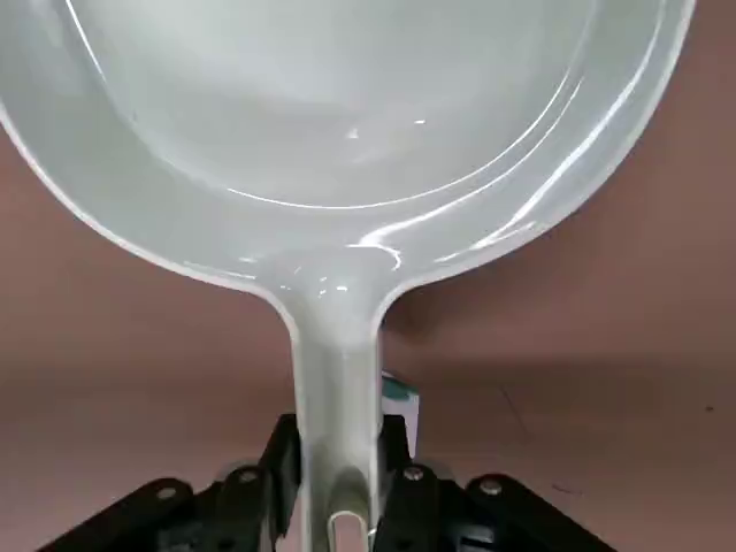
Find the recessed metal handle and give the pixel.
There isn't a recessed metal handle in this view.
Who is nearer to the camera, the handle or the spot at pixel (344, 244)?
The handle
